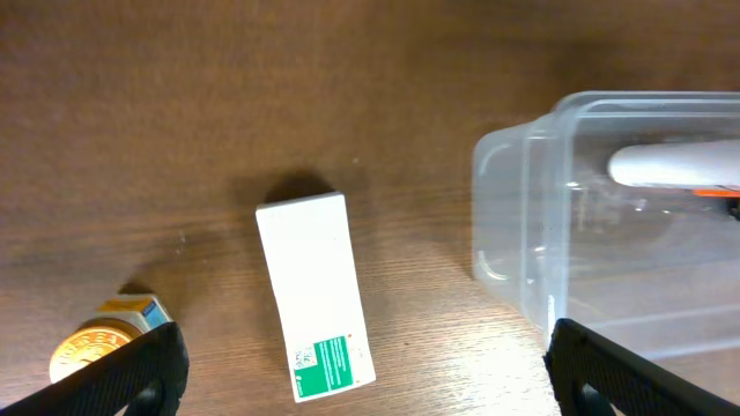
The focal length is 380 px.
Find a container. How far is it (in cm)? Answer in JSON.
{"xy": [609, 254], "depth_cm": 29.8}
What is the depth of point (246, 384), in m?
0.24
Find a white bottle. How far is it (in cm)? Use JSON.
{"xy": [668, 165], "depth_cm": 23.9}
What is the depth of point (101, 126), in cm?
21.3
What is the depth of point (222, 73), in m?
0.22
